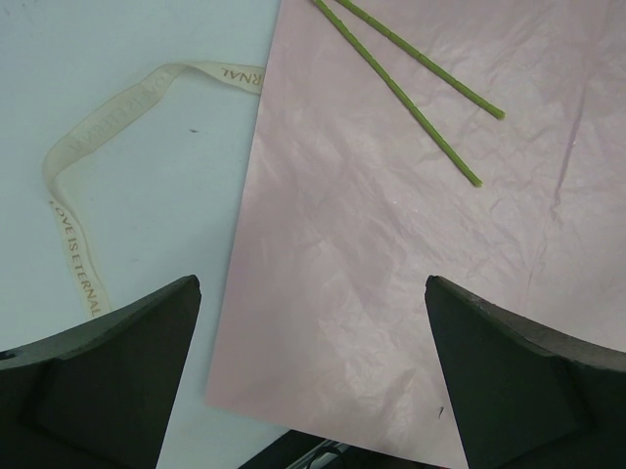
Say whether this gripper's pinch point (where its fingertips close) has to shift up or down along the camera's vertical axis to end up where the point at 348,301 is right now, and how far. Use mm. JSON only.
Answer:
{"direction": "down", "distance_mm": 37}

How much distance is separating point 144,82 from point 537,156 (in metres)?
0.34

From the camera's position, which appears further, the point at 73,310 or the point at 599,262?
the point at 73,310

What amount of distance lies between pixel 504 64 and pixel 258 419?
38.3cm

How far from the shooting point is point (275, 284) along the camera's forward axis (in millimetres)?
346

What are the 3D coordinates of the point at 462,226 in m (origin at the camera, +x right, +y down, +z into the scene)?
(0.128, -0.013, 0.335)

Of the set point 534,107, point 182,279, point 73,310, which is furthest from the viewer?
point 73,310

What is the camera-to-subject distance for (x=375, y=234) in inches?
13.31

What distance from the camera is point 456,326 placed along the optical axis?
11.6 centimetres

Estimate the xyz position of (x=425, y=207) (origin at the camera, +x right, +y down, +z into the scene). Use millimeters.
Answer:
(96, -29, 334)

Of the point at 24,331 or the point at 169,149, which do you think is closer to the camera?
the point at 169,149

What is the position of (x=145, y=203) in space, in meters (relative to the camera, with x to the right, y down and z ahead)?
(-0.153, -0.033, 0.343)

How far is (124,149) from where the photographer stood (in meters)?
0.34

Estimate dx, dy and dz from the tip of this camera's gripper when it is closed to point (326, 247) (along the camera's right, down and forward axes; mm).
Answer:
(11, -11, 191)

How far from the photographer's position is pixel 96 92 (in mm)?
332

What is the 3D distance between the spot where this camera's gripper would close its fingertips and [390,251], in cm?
20.2

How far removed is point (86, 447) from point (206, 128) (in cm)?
29.6

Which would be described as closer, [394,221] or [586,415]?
[586,415]

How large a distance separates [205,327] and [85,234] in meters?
0.14

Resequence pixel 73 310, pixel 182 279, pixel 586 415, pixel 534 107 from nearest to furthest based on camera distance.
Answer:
pixel 586 415 → pixel 182 279 → pixel 534 107 → pixel 73 310

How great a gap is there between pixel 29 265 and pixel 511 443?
411 mm

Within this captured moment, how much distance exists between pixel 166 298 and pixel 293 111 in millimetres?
247

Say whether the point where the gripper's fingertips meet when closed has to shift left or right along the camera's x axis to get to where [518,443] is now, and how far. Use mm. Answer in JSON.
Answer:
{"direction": "right", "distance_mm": 45}

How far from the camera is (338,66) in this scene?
322 millimetres

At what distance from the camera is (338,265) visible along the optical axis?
0.34 meters

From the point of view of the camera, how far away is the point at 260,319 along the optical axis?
35.0cm

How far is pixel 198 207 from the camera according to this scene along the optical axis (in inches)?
13.47
